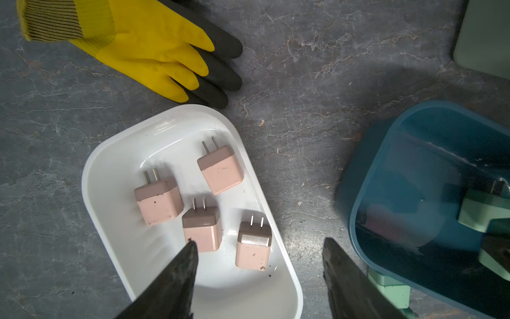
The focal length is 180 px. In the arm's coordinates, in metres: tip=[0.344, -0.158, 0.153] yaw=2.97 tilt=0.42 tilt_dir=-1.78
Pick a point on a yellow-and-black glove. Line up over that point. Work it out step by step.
Yellow-and-black glove: pixel (147, 38)
Spot straight below the gripper: (254, 191)
Offset right in the image ≈ -0.121 m
Offset up in the image ≈ 0.170 m
Image right, in the arm's axes = (cos(yaw), sin(yaw)) = (cos(2.97), sin(2.97)) = (-0.985, 0.171)
Image up, in the arm's axes = (-sin(yaw), cos(yaw)) = (-0.171, -0.985)
Move = offset right × image right + offset up × image up = -0.121 × (-0.985, 0.171) + 0.170 × (-0.171, -0.985) = (0.090, -0.188) m
Goal = tip + move = (0.344, -0.158) + (0.090, -0.188) = (0.434, -0.346) m
Distance to move = √(0.090² + (-0.188)²) = 0.208 m
Lined up before moving (within 0.02 m)? 0.208 ≥ 0.02, so no
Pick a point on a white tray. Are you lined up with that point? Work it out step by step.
White tray: pixel (234, 293)
Spot straight below the gripper: (254, 191)
Offset right in the image ≈ -0.028 m
Offset up in the image ≈ -0.132 m
Image right, in the arm's axes = (cos(yaw), sin(yaw)) = (cos(2.97), sin(2.97)) = (-0.985, 0.171)
Image up, in the arm's axes = (-sin(yaw), cos(yaw)) = (-0.171, -0.985)
Move = offset right × image right + offset up × image up = -0.028 × (-0.985, 0.171) + (-0.132) × (-0.171, -0.985) = (0.050, 0.125) m
Goal = tip + move = (0.344, -0.158) + (0.050, 0.125) = (0.394, -0.033) m
Distance to move = √(0.050² + 0.125²) = 0.135 m
Lined up (within 0.02 m)? 0.135 ≥ 0.02, so no
